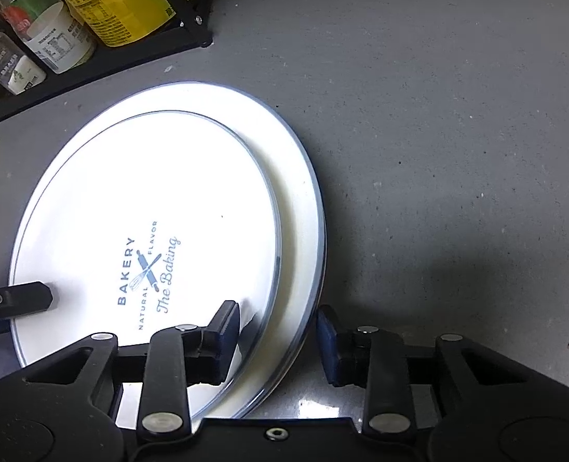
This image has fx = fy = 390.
Operator: distance between the spot at (419, 168) and the smaller plate at (143, 198), in cm? Roughly is fine. Spell it out.
Robot: fourteen centimetres
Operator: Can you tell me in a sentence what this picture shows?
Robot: A black gripper is at the edge of two stacked white plates with blue rims on a dark grey surface, with some containers on a black rack in the corner.
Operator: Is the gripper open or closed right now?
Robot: The gripper is open.
Operator: Not the pixel distance, the real one: how far is the larger plate at (298, 209) from the spot at (123, 262), in cm? Roughly is fine. Spell it out.
Robot: ten centimetres
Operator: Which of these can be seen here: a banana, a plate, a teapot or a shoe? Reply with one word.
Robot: Plate
Operator: Measured from the camera, is the larger plate at (298, 209) farther than the smaller plate at (143, 198)?
Robot: no
Operator: From the camera, how far is the point at (449, 84), in cm? Roughly is fine. Spell it out.
Robot: twenty centimetres
